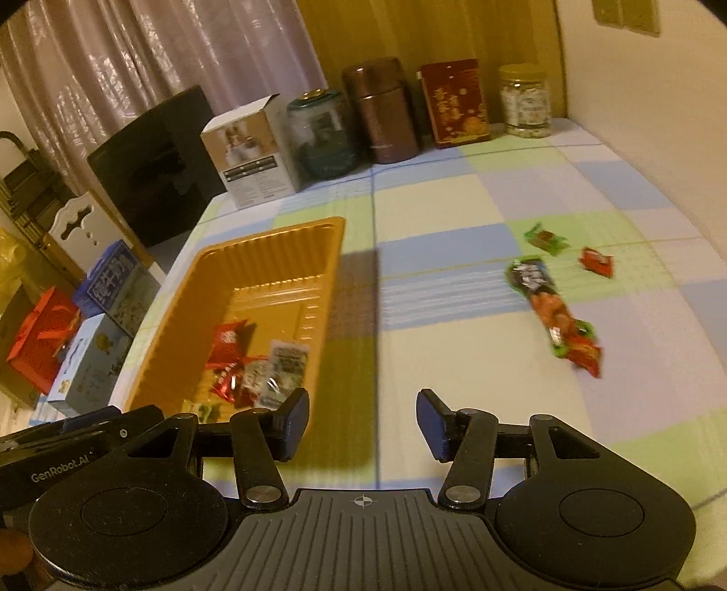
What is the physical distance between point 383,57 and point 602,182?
45.5cm

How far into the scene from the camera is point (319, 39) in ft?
1.587

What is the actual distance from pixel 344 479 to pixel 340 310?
0.187 metres

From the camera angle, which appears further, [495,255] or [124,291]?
[124,291]

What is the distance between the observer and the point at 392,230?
1.472 ft

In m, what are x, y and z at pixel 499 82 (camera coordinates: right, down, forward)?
(0.279, -0.475, 0.534)

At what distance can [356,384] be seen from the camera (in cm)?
30.6

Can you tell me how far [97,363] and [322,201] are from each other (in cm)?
68.3

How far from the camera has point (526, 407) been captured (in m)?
0.242

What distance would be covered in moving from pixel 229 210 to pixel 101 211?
1045 mm

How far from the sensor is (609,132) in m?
0.438

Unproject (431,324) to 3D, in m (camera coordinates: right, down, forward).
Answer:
(0.066, 0.011, 0.326)

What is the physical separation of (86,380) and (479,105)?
1037 mm

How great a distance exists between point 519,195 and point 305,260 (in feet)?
1.015

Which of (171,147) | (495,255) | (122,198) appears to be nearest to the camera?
(495,255)

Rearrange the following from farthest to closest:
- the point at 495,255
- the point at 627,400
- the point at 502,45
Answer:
the point at 502,45
the point at 495,255
the point at 627,400

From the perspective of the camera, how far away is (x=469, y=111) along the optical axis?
0.514m

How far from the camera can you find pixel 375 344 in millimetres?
330

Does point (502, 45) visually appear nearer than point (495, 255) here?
No

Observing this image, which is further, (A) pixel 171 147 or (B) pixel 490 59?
(A) pixel 171 147

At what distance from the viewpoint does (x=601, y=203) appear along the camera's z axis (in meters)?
0.368

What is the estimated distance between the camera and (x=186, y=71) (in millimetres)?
1109

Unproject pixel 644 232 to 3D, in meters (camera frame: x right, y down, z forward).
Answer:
(0.358, -0.103, 0.312)
